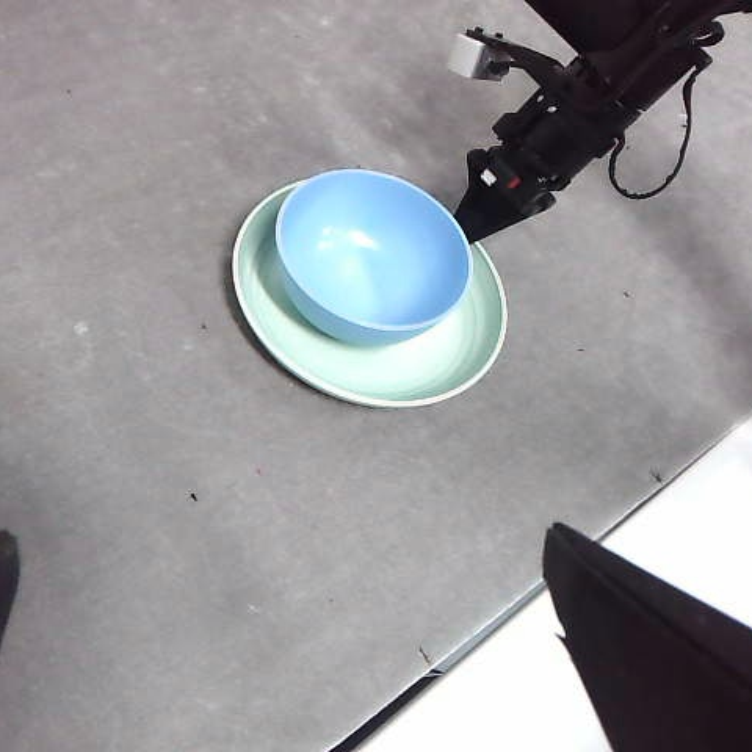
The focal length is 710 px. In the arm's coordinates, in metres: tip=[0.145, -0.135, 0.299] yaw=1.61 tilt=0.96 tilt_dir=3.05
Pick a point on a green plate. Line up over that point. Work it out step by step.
Green plate: pixel (431, 367)
Going straight down, the gripper lands at: (189, 749)
Error right in the image ~ 0.151 m
Error up in the image ~ 0.239 m
Image right, in the arm's axes = (cos(yaw), sin(yaw)) = (cos(1.61), sin(1.61)) = (-0.039, 0.999)
Image up, in the arm's axes = (-sin(yaw), cos(yaw)) = (-0.999, -0.039)
Move = error right * image right + error up * image up = 0.151 * (-0.039, 0.999) + 0.239 * (-0.999, -0.039) = (-0.245, 0.142) m
Target = tip + move = (0.145, -0.135) + (-0.245, 0.142) = (-0.100, 0.007) m
Distance to move = sqrt((-0.245)**2 + 0.142**2) = 0.283 m
Lined up before moving (within 0.02 m)? 0.283 >= 0.02, so no
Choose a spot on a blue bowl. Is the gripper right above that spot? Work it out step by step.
Blue bowl: pixel (375, 257)
Going straight down, the gripper lands at: (189, 749)
Error right in the image ~ 0.114 m
Error up in the image ~ 0.326 m
Image right, in the arm's axes = (cos(yaw), sin(yaw)) = (cos(1.61), sin(1.61)) = (-0.039, 0.999)
Image up, in the arm's axes = (-sin(yaw), cos(yaw)) = (-0.999, -0.039)
Move = error right * image right + error up * image up = 0.114 * (-0.039, 0.999) + 0.326 * (-0.999, -0.039) = (-0.330, 0.101) m
Target = tip + move = (0.145, -0.135) + (-0.330, 0.101) = (-0.185, -0.034) m
Distance to move = sqrt((-0.330)**2 + 0.101**2) = 0.345 m
Lined up (within 0.02 m)? 0.345 >= 0.02, so no
